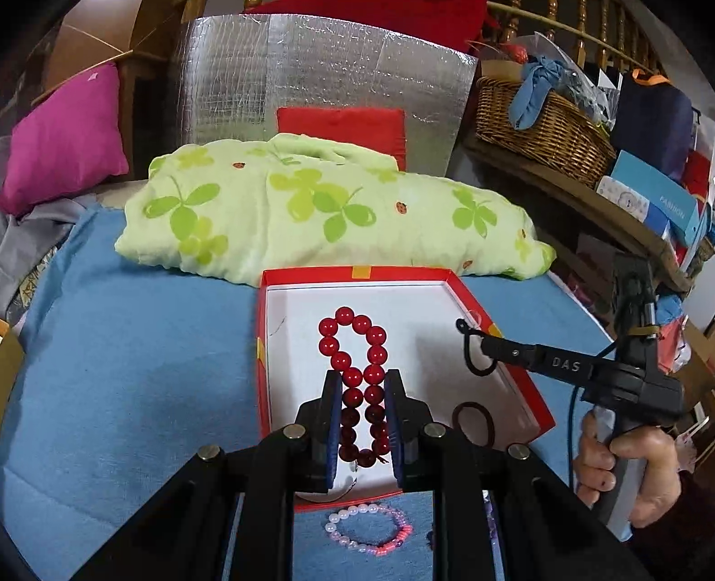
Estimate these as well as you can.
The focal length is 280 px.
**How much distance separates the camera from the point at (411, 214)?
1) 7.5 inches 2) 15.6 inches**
2) 15.6 inches

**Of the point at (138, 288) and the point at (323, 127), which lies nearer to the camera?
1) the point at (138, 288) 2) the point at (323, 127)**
1) the point at (138, 288)

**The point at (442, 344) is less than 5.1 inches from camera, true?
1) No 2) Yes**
1) No

